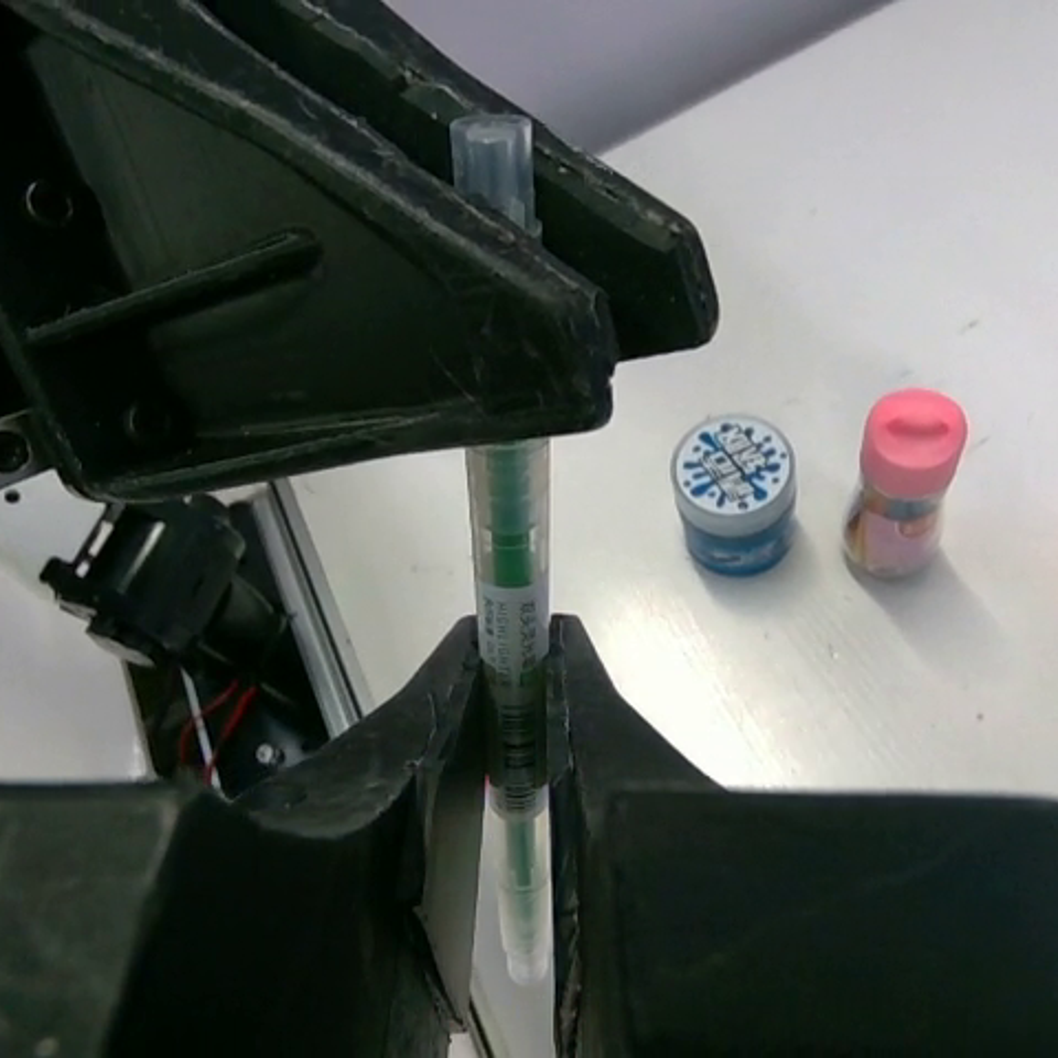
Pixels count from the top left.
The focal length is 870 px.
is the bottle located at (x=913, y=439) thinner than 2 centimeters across Nope
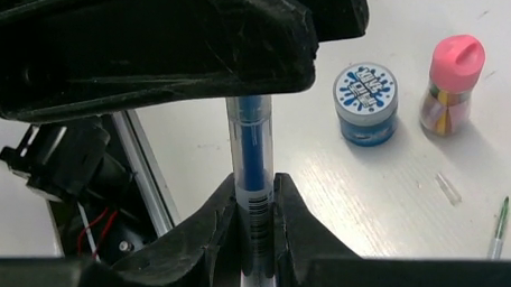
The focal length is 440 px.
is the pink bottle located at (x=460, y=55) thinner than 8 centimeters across Yep
